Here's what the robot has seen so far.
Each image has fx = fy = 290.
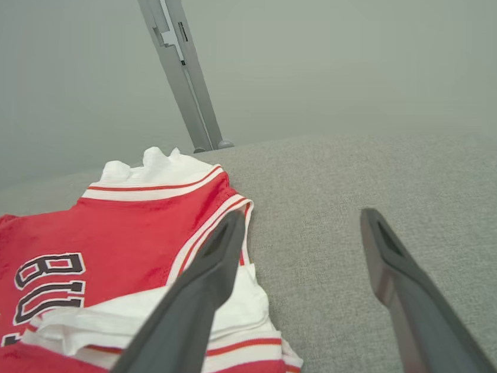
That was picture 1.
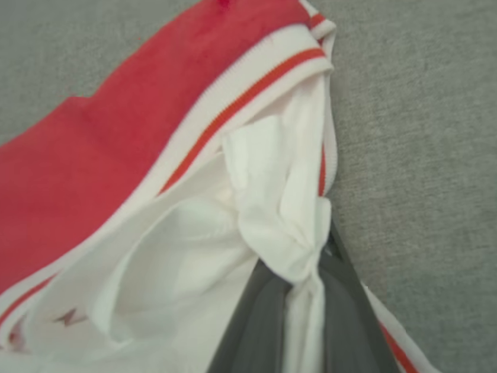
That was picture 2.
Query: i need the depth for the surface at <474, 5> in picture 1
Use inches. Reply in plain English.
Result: The depth of the surface at <474, 5> in picture 1 is 19.5in.
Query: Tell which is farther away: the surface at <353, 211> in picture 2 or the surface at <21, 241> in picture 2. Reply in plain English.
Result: In terms of distance to the camera, between the surface at <353, 211> in picture 2 and the surface at <21, 241> in picture 2 the larger belongs to the surface at <21, 241> in picture 2.
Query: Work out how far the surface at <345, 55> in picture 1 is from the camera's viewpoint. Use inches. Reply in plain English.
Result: Relative to the camera, the surface at <345, 55> in picture 1 sits at a depth of 22.4in.
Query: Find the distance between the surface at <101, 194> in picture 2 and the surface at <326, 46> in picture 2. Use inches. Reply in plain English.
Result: The actual distance between the surface at <101, 194> in picture 2 and the surface at <326, 46> in picture 2 is close to 4.3in.
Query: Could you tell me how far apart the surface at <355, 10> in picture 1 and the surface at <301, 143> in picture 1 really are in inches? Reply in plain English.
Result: Straight-line distance, the surface at <355, 10> in picture 1 to the surface at <301, 143> in picture 1: 12.9in.
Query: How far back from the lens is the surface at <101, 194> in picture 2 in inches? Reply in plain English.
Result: The camera is separated from the surface at <101, 194> in picture 2 by 5.1in.
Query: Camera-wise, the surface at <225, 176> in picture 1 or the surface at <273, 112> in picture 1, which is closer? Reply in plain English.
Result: Measured from the camera, the closer of the surface at <225, 176> in picture 1 and the surface at <273, 112> in picture 1 is the surface at <225, 176> in picture 1.
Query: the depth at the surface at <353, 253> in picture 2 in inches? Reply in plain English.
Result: The range from the camera to the surface at <353, 253> in picture 2 is 3.6in.
